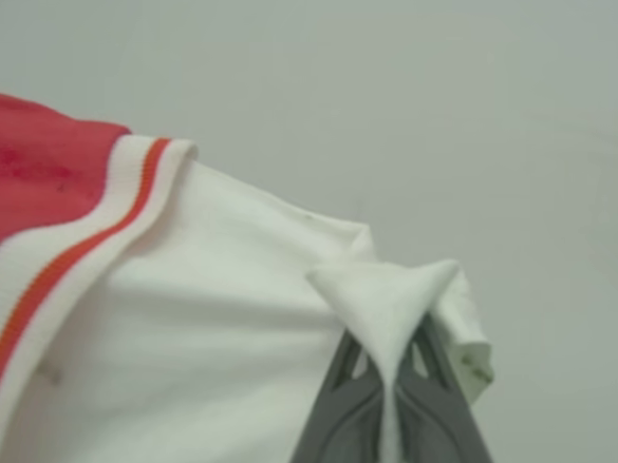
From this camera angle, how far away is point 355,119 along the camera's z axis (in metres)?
0.449

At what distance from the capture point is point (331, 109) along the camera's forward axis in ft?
1.474

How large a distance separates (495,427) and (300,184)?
300 mm

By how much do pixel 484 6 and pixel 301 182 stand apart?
21.0cm

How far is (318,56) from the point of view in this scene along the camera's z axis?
17.49 inches

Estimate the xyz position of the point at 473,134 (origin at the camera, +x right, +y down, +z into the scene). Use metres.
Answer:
(0.142, -0.084, 0.441)

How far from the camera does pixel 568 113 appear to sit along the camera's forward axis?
430mm

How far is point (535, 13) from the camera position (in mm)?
423

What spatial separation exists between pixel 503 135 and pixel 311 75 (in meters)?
0.171

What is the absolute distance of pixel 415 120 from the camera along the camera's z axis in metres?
0.445

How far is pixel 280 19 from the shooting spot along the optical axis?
443 millimetres

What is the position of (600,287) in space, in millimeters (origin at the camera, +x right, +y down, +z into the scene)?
(271, 51, 447)

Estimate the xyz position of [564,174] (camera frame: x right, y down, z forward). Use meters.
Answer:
(0.226, -0.052, 0.437)

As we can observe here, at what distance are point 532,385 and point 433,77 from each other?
30.0 cm

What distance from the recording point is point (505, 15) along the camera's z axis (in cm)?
42.6

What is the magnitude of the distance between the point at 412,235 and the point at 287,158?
0.419ft

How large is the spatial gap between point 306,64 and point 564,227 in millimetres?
266

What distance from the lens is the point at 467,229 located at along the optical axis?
1.487ft
